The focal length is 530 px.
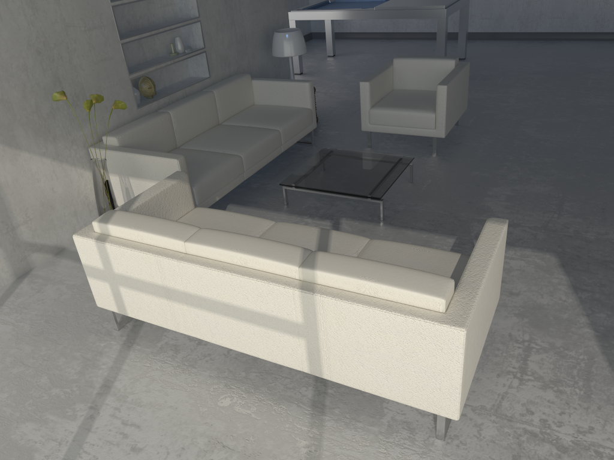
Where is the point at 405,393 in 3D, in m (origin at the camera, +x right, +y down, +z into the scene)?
(0.37, 0.62, 2.02)

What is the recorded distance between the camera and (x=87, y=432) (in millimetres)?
2265

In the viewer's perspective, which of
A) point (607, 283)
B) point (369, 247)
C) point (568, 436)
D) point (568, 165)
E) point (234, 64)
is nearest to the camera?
point (568, 436)

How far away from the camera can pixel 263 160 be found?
421 cm

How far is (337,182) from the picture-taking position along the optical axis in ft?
12.3

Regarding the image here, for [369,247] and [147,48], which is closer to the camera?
[369,247]

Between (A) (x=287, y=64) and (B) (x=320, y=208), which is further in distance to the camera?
(A) (x=287, y=64)

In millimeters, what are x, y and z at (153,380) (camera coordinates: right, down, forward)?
(-720, 706, 2499)

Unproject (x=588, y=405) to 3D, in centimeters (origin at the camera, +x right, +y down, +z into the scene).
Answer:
(114, 71, 216)

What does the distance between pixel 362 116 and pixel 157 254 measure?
2.82m

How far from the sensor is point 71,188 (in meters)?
3.64

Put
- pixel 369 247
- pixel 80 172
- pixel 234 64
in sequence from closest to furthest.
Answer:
1. pixel 369 247
2. pixel 80 172
3. pixel 234 64

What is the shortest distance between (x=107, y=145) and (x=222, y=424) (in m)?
2.24

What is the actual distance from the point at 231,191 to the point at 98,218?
1.75m

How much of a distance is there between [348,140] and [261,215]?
155cm

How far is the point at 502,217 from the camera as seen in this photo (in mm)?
3516

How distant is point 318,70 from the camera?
751 cm

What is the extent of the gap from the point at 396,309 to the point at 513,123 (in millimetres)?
3767

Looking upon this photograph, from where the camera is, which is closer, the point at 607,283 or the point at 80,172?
the point at 607,283

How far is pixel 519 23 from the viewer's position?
7956 mm

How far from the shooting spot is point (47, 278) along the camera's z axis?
335 cm

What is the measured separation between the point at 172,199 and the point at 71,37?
1384mm

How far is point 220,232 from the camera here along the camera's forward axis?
2329 millimetres
